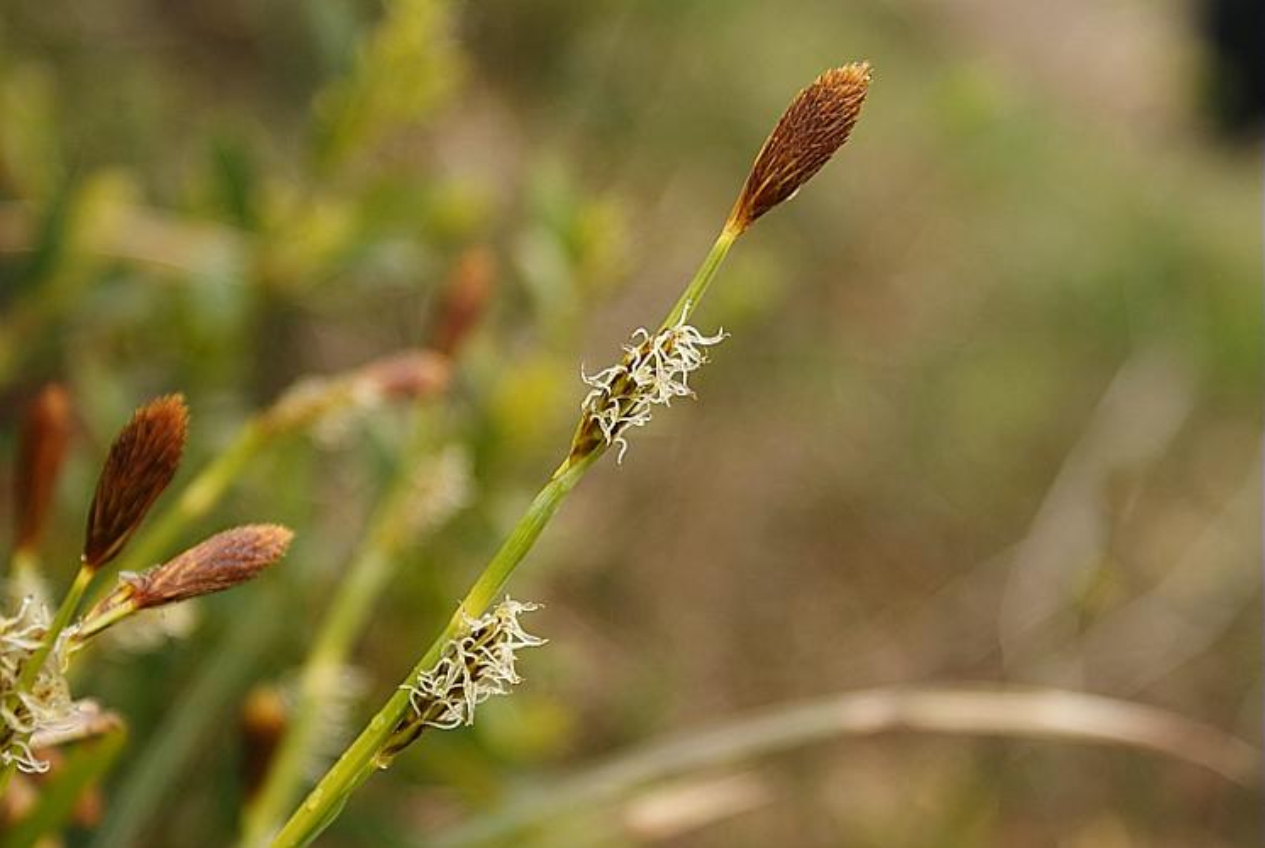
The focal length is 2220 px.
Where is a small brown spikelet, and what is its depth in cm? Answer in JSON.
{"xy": [134, 477], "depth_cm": 15.8}
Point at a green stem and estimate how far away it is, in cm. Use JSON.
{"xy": [470, 604], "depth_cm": 15.9}
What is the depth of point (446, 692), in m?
0.158
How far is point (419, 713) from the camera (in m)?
0.160
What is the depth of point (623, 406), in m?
0.159
